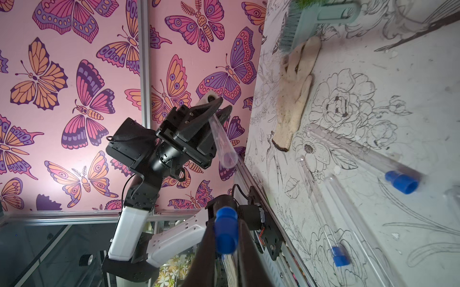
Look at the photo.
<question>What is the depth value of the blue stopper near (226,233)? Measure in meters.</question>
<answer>Roughly 0.08 m.</answer>
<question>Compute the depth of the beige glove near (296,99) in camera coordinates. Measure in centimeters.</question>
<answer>It's roughly 32 cm from the lens.</answer>
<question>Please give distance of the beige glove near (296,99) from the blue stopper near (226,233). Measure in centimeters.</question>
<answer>roughly 30 cm</answer>
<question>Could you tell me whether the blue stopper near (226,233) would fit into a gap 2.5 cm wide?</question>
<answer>yes</answer>
